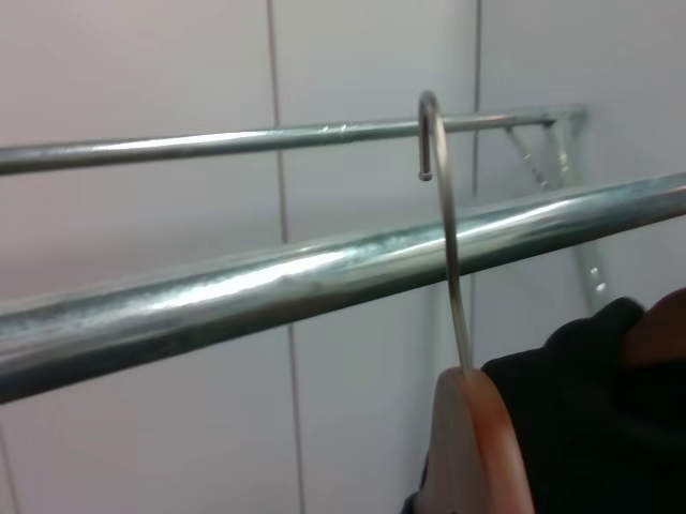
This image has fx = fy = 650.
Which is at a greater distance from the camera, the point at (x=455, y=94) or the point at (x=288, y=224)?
point at (x=455, y=94)

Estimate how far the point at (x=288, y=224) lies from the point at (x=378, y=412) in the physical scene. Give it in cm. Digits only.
38.5

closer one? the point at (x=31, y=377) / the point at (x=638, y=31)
point at (x=31, y=377)

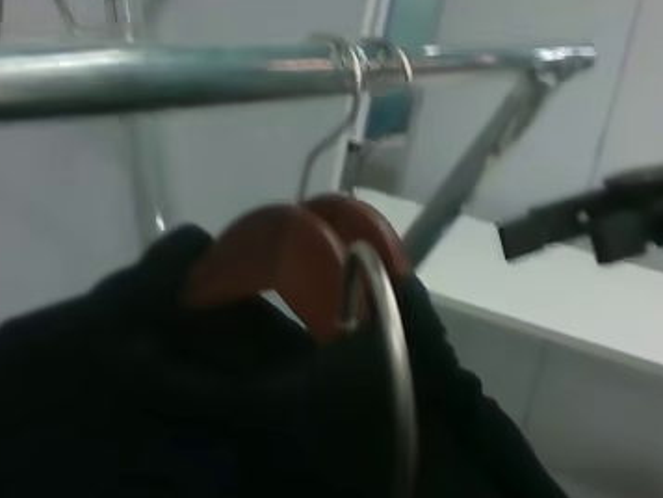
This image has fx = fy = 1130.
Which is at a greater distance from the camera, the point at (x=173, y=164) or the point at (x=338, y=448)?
point at (x=173, y=164)

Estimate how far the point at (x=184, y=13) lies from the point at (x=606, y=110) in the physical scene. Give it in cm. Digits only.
151.6

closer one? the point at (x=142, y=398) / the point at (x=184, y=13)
point at (x=142, y=398)

